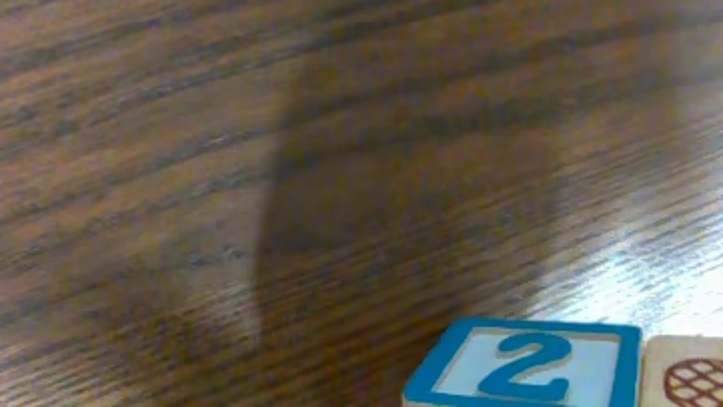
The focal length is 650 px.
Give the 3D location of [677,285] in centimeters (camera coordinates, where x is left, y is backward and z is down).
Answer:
(-6.4, -12.8, 1.6)

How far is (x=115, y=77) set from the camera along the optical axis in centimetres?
8.6

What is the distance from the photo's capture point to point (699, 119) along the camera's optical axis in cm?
12.4

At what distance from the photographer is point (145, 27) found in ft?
0.283

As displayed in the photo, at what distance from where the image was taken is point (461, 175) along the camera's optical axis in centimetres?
10.6

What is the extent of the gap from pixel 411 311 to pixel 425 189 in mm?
20

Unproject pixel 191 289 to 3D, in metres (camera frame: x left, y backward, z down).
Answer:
(0.024, -0.092, 0.012)

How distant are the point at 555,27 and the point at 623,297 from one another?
5.2cm

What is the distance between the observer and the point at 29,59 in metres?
0.082

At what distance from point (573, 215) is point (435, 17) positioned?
0.141 feet

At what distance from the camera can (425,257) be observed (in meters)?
0.106

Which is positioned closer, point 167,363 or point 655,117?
point 167,363

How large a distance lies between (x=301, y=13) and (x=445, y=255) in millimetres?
44

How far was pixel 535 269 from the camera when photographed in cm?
11.4

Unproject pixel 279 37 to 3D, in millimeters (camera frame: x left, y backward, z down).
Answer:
(11, -93, -23)

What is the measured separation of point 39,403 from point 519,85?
0.283 ft

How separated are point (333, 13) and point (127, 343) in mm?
55

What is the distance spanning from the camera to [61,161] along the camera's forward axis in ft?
0.277

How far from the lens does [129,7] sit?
0.085 m
